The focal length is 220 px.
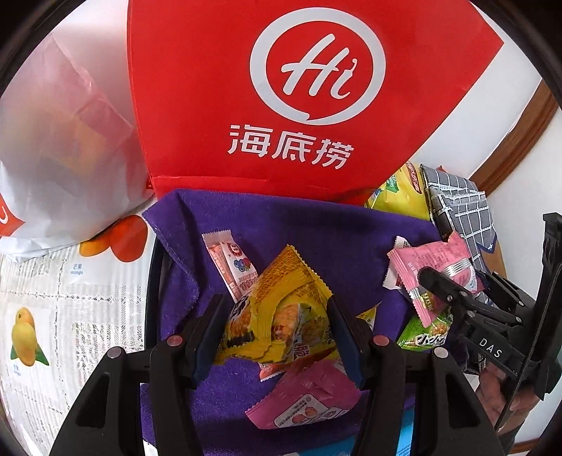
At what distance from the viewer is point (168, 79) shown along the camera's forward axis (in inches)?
3.30

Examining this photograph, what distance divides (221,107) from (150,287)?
0.129 metres

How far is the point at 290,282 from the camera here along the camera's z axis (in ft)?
0.317

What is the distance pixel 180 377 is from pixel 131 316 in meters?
0.127

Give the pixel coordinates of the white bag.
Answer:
(63,147)

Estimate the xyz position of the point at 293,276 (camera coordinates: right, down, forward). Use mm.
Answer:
(8, 15, 101)

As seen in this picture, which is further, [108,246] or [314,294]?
[108,246]

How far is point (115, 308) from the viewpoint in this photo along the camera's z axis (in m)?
0.140

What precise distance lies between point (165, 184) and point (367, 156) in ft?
0.562

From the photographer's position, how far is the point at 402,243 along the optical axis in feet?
0.736

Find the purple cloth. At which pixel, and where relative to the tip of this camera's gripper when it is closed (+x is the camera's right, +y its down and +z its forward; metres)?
(299,225), offset (0.021, -0.053, 0.079)

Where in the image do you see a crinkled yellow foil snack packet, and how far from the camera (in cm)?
(281,305), 8.5 cm

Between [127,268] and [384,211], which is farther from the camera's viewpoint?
[384,211]

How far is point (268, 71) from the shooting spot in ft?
0.307

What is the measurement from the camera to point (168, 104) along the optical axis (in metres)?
0.100

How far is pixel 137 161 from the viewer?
0.538ft

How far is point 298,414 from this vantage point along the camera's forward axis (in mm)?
102

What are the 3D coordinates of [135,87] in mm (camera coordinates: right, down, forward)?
(-84, -92, 80)

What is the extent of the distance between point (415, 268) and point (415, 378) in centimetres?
14.0

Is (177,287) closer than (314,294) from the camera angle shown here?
No
